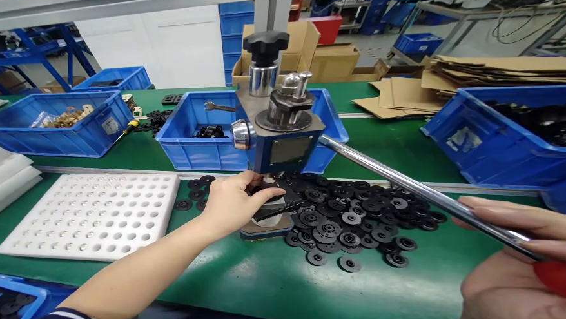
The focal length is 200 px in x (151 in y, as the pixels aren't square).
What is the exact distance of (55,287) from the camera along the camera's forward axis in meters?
0.261

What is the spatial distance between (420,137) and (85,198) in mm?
1166

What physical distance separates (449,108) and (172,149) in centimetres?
89.3

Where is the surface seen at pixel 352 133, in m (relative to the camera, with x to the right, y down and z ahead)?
(0.241, -0.117, 0.909)

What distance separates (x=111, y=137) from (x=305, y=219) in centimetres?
84.1

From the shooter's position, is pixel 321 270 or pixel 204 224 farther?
pixel 321 270

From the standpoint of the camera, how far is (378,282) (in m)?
0.430

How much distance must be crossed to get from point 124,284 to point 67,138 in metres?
0.730

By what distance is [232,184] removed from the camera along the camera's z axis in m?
0.257

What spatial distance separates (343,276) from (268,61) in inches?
19.70

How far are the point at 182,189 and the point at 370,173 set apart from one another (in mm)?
560

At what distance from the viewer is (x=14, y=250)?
0.279 metres

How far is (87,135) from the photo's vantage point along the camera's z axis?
570mm

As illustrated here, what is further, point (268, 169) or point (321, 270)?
point (321, 270)

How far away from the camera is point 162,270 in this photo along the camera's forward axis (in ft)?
0.649

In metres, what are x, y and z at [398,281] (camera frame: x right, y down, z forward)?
(0.218, 0.317, 0.442)

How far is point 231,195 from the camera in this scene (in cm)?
25.2

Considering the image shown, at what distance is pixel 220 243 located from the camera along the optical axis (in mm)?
418

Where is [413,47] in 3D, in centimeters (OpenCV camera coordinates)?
(201.2, -240.2, 469.1)

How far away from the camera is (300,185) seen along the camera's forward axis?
1.888ft
